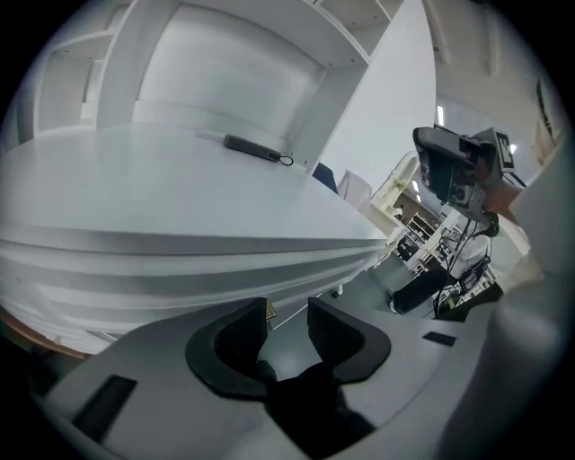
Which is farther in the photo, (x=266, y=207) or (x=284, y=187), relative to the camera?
(x=284, y=187)

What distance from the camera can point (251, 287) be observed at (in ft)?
0.362

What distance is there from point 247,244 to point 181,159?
0.149 m

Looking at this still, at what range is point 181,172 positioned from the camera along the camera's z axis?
0.369 ft

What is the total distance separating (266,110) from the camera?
0.482 meters

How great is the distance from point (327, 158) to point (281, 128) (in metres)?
0.373

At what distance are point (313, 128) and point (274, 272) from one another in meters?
0.629

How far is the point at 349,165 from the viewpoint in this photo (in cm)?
92.2

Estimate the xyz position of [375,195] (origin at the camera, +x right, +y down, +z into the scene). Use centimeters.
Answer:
(102.1, -39.0, 137.7)

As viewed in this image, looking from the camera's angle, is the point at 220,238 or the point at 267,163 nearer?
the point at 220,238

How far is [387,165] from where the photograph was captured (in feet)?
3.755

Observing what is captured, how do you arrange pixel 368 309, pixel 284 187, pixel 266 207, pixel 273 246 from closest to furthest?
pixel 273 246
pixel 266 207
pixel 284 187
pixel 368 309

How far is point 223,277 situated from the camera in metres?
0.082

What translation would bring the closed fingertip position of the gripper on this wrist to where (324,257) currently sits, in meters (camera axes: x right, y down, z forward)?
(0.032, -0.023, 0.031)

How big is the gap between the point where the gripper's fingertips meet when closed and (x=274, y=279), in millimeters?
24

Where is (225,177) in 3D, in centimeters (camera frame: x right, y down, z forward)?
(-6.8, -5.7, 13.6)

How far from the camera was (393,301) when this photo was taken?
1192 millimetres

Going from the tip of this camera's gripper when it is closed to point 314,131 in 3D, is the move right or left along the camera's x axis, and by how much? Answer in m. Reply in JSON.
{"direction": "right", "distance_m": 0.109}

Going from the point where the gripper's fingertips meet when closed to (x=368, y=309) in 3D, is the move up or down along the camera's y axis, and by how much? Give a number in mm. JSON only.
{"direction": "down", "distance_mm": 722}

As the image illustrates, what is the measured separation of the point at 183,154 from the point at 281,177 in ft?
0.550

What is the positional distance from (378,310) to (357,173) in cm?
136.4

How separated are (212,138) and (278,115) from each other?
0.371m

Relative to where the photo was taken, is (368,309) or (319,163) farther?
(368,309)

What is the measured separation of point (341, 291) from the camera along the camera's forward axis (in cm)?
109.6

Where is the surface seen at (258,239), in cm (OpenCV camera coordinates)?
(-1.9, 0.7, 8.7)

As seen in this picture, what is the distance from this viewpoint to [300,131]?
0.576m

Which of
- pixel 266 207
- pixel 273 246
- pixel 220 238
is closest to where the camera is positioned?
pixel 220 238
